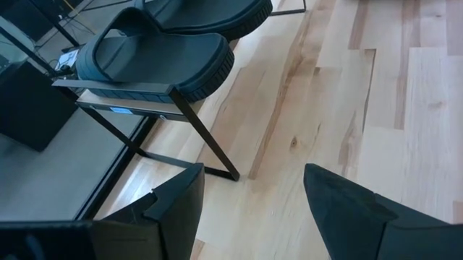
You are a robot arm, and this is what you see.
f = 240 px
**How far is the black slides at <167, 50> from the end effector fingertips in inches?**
7.2 in.

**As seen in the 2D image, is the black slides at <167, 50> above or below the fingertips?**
Above.

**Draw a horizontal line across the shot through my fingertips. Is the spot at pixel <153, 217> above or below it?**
Below.

